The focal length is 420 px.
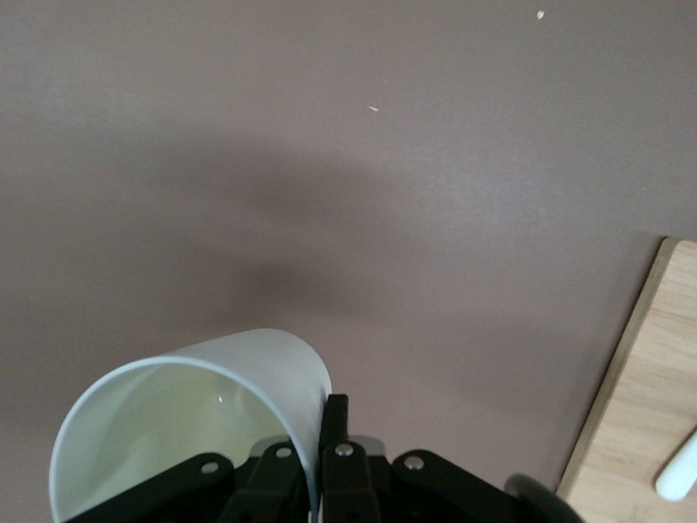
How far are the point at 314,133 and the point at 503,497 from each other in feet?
0.86

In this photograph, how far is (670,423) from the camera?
1.024ft

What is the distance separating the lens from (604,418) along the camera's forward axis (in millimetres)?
315

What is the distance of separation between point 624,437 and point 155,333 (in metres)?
0.38

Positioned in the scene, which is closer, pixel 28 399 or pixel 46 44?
pixel 46 44

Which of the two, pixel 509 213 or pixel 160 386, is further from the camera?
pixel 509 213

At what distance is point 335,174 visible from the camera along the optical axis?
0.31 metres

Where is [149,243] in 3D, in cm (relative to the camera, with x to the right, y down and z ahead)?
(-15.7, -1.5, 32.6)

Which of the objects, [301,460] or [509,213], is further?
[509,213]

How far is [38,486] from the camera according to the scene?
372 millimetres

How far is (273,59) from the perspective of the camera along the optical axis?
0.974 feet

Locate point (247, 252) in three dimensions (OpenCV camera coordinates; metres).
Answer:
(-0.079, -0.008, 0.323)

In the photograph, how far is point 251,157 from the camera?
0.31 meters

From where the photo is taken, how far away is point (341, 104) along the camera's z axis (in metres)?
0.30

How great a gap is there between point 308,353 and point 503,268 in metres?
0.19

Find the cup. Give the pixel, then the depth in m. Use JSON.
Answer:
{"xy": [186, 418], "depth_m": 0.176}

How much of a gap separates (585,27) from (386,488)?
31.5 cm

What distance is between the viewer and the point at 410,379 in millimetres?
334
